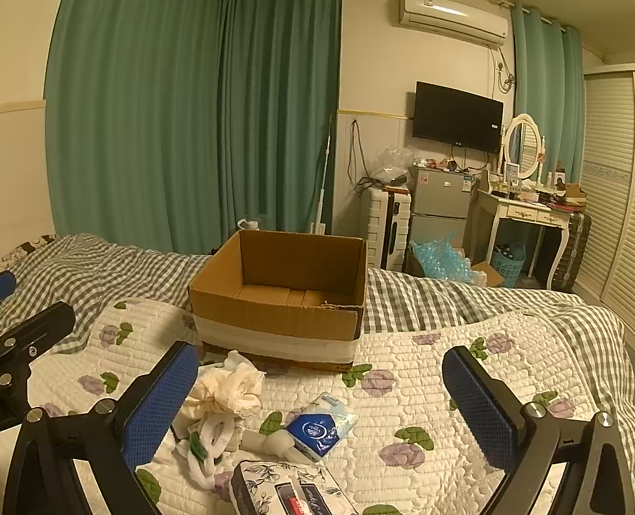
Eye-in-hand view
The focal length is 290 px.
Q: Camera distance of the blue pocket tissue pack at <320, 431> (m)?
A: Approximately 0.267 m.
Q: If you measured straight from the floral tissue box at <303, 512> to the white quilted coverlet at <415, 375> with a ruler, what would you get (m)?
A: Approximately 0.252 m.
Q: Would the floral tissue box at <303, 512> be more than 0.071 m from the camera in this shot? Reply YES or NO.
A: YES.
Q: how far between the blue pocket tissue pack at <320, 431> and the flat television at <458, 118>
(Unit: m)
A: Approximately 2.152 m.
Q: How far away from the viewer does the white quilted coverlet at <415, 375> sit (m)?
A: Approximately 0.354 m.
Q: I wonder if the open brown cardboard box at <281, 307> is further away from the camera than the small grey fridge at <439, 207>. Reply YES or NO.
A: NO.
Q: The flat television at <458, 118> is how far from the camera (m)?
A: Approximately 1.762 m.
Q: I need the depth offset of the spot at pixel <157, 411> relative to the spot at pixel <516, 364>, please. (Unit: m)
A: Approximately -0.243 m.
